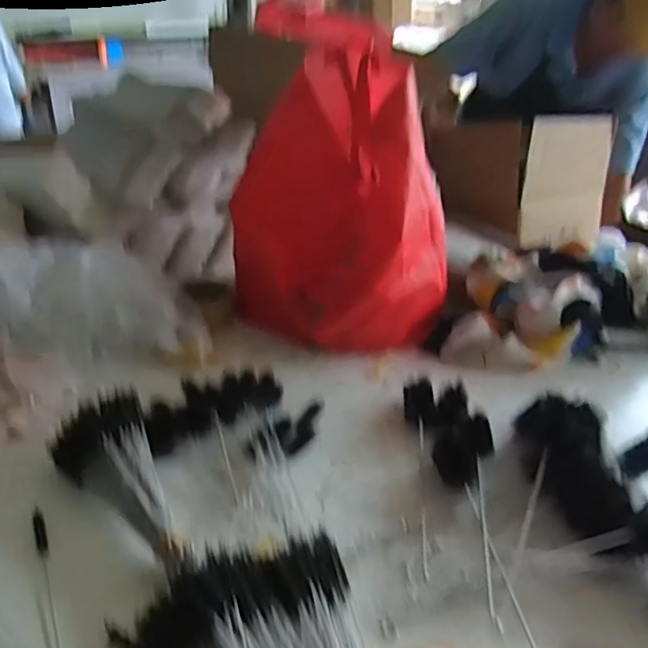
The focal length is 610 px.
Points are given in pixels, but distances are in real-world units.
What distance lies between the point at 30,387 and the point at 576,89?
1328 millimetres

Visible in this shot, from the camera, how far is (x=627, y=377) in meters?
0.780

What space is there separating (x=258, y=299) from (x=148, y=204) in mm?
245

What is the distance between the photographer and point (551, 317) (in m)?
0.786

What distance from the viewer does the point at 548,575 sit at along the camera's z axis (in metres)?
0.496

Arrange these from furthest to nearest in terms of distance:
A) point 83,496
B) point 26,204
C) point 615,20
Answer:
point 615,20
point 26,204
point 83,496

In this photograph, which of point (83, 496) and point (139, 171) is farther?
point (139, 171)

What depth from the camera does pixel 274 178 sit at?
2.461 ft

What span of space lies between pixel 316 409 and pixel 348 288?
0.175 meters

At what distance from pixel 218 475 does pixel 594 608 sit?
1.127 feet

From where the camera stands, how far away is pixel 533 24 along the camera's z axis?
1.414 m

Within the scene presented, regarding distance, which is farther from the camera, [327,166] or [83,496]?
[327,166]

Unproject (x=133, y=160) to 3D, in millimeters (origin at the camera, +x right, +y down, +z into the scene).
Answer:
(-275, -236, 883)

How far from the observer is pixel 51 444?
580mm

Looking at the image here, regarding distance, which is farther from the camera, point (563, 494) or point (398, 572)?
point (563, 494)

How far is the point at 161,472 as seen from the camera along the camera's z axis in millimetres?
588

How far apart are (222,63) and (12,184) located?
608 mm

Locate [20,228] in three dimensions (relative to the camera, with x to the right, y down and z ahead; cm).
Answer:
(-42.4, -13.3, 84.9)

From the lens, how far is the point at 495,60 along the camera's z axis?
1.505 m

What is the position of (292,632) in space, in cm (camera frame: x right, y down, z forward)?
(-2.3, 22.7, 44.4)

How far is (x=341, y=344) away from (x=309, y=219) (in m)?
0.162

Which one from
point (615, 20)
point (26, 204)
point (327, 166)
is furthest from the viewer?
point (615, 20)

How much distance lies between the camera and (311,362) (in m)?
0.778
